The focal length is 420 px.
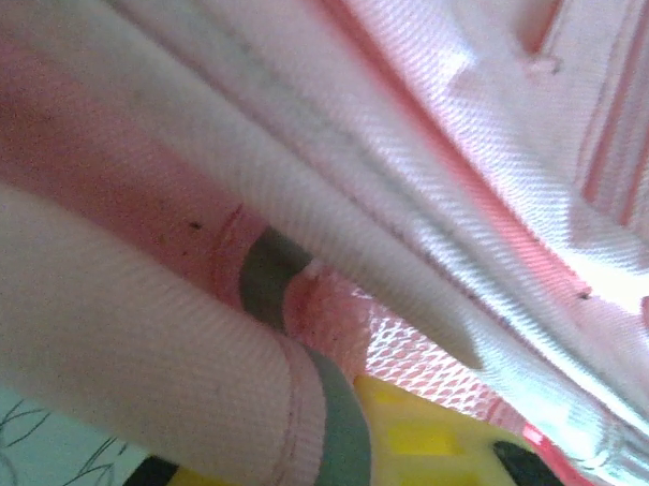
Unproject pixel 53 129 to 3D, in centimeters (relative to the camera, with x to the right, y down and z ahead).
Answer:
(-5.2, -2.2, 8.1)

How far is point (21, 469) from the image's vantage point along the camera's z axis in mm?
77

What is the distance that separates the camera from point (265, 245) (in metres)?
0.09

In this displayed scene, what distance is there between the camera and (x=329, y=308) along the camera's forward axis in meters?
0.10

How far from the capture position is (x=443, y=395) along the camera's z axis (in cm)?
10.1

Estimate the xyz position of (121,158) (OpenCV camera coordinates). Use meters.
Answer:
(-0.041, -0.017, 0.085)

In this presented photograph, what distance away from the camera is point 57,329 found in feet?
0.17

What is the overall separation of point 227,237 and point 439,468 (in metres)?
0.06

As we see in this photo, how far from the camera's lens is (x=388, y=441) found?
65mm

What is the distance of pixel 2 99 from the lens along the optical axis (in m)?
0.08

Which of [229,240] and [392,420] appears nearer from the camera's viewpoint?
[392,420]

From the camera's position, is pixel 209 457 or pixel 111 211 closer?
pixel 209 457

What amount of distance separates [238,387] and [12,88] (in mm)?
69

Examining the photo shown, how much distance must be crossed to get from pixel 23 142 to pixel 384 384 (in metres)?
0.09

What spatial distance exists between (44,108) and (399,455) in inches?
3.46

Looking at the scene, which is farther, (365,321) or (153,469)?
(365,321)

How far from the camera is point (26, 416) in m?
0.08

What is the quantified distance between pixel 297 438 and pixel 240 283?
0.04 m

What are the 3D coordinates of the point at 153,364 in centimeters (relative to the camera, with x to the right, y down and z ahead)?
(-2.2, 1.6, 5.4)

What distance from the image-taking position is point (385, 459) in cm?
6.1
